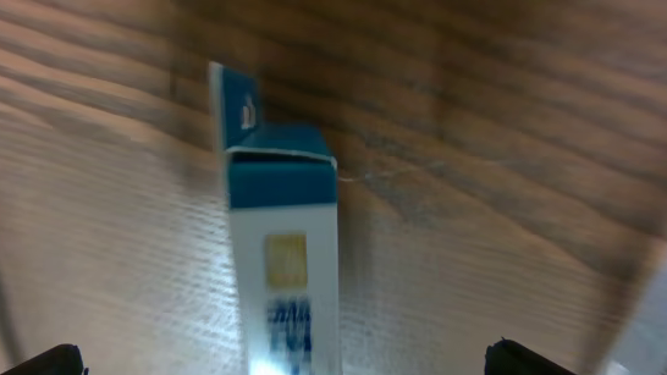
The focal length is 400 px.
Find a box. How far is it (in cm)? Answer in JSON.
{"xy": [277, 158], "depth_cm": 6.9}
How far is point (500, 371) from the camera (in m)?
0.089
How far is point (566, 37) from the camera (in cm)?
12.8
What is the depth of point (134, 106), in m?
0.143
